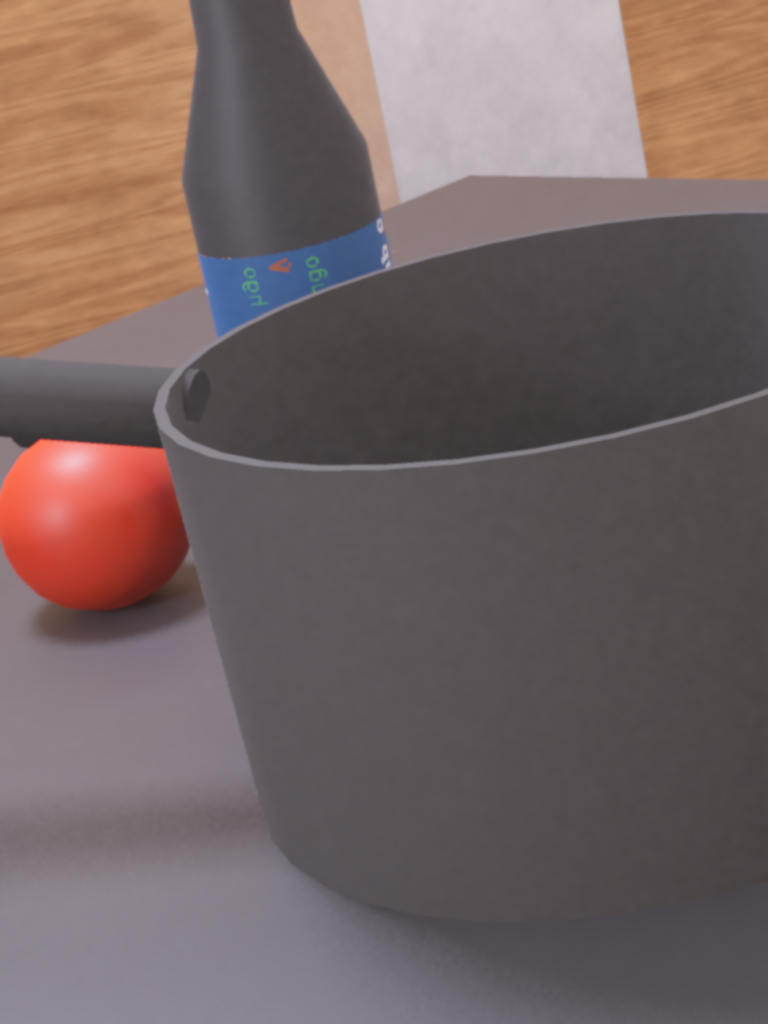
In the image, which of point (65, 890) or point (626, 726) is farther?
point (65, 890)

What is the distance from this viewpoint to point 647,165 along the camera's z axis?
3426mm

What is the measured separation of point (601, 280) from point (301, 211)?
99 millimetres

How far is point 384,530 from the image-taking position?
53.7 centimetres

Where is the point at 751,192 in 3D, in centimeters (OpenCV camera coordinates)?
(17.9, -15.6, 118.9)

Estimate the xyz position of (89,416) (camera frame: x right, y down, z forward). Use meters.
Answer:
(-0.078, -0.025, 0.643)

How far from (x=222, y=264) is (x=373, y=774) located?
239 mm

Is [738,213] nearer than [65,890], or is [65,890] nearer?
[65,890]

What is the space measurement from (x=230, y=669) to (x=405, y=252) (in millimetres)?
631

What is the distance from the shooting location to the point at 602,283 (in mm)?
707

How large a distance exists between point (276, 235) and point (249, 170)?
0.021 m

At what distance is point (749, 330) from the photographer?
69.3 centimetres

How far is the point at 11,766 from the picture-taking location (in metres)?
0.712

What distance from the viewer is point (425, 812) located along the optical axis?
56.6cm

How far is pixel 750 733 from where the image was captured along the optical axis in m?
0.549

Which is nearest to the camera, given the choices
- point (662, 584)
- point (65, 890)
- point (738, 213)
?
point (662, 584)

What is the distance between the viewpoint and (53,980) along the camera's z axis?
58.6 cm

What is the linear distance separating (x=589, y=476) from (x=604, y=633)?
0.122 feet

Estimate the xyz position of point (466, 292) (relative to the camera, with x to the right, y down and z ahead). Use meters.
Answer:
(0.024, -0.064, 0.709)

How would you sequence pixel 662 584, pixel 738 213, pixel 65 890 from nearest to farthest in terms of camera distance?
pixel 662 584 → pixel 65 890 → pixel 738 213

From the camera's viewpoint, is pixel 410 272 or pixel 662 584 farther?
pixel 410 272

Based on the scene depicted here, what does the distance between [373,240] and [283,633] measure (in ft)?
0.736

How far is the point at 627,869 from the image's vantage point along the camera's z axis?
0.557m
